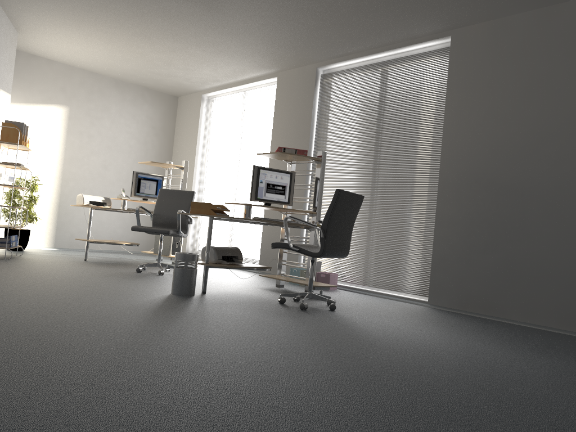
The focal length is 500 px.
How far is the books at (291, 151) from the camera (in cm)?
549.4
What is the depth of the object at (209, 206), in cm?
483.7
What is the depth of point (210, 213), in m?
4.80
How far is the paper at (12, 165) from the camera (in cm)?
627.2
